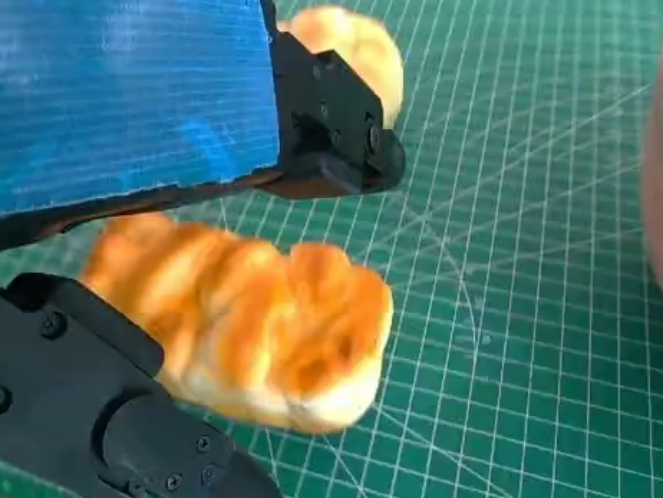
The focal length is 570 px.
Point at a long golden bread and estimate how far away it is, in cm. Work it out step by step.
Pixel: (247, 326)
Endpoints: (215, 412), (247, 237)
Apparent span = sqrt((247 - 215)^2 + (412 - 237)^2) = 178 px
Real span ≈ 5.7 cm
Depth = focal length * real span / apparent span = 570 * 5.7 / 178 = 18.3 cm
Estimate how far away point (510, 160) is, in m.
0.257
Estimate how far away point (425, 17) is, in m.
0.327
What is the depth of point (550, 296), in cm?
21.6
